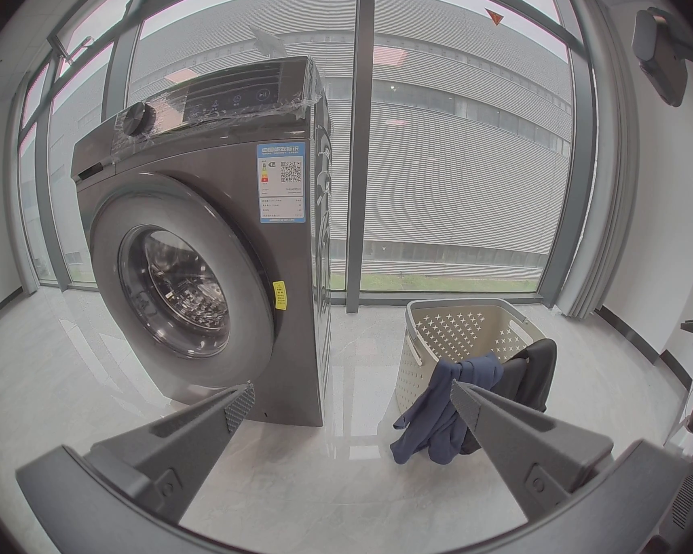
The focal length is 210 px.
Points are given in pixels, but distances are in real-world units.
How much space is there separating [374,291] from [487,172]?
0.94 m

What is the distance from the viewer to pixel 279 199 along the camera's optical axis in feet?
0.89

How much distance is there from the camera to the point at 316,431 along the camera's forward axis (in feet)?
1.76

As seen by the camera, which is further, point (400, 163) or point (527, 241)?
point (527, 241)

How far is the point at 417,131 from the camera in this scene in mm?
871

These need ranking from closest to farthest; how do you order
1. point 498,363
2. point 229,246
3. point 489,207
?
point 229,246
point 498,363
point 489,207

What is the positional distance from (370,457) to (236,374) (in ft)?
1.41

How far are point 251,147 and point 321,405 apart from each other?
569 millimetres

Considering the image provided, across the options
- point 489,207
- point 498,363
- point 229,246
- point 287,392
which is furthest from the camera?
point 489,207

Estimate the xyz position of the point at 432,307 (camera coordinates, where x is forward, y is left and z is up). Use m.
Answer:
(0.586, -0.251, -0.088)

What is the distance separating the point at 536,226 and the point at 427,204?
830 millimetres

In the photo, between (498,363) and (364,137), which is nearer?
(498,363)

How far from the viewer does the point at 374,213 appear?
3.451ft

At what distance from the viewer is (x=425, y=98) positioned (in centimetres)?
79.6

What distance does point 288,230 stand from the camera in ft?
0.96

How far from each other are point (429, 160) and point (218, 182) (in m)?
1.01

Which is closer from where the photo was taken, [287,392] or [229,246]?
[229,246]

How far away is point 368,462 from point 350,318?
0.69 m

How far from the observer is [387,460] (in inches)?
18.08

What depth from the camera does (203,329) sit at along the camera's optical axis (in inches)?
18.11

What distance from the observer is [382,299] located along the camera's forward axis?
3.854 ft

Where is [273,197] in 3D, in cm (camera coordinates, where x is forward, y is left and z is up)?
(27.0, 9.9, 10.9)

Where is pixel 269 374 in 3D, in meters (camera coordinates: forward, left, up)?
(0.427, 0.171, -0.216)
